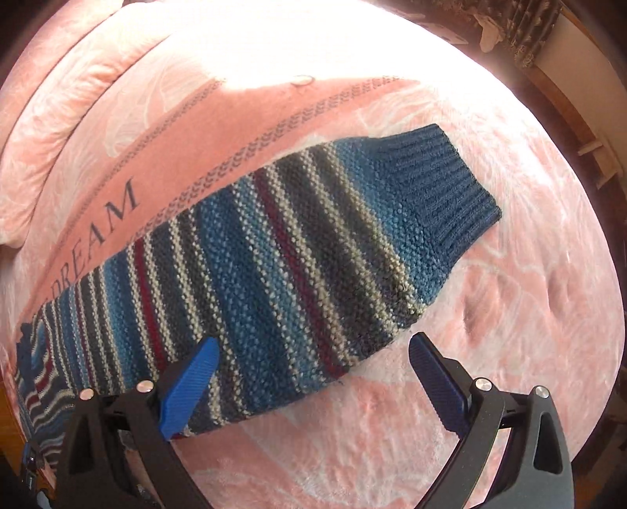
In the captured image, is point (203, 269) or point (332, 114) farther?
point (332, 114)

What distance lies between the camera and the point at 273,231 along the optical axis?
0.130 meters

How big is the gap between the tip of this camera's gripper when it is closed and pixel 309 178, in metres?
0.088

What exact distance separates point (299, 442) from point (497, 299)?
15.0 cm

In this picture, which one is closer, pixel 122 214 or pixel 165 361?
pixel 165 361

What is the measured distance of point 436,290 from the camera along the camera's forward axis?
0.391 feet

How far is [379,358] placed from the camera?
0.119m

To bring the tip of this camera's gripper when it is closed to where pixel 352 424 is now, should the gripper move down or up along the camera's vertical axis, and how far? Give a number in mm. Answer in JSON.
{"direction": "down", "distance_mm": 52}

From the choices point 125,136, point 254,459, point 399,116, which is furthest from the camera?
point 125,136

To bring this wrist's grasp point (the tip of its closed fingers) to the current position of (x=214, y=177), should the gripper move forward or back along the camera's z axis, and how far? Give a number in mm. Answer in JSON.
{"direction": "forward", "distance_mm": 24}

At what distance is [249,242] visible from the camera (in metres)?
0.130

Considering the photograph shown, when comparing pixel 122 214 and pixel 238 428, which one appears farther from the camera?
pixel 122 214

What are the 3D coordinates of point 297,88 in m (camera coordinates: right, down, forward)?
(-0.014, -0.152, 0.165)

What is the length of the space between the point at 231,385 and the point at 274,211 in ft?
0.327

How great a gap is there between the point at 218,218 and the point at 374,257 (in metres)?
0.093

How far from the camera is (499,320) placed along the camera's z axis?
4.64 inches

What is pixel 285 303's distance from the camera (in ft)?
0.400

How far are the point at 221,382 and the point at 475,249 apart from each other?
0.556 feet

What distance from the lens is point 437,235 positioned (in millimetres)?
123

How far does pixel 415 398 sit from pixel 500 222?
127 millimetres

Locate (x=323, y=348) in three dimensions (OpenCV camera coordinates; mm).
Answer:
(5, 41, 116)

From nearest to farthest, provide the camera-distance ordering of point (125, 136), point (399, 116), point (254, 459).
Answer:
point (254, 459)
point (399, 116)
point (125, 136)

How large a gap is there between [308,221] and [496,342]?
14.0 centimetres

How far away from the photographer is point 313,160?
0.137 metres

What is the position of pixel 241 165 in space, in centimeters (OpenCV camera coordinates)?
(-5.1, -7.0, 15.3)

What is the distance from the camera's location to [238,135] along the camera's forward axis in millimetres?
159

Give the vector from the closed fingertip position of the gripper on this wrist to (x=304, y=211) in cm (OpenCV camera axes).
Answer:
(-0.6, -6.7, 0.2)
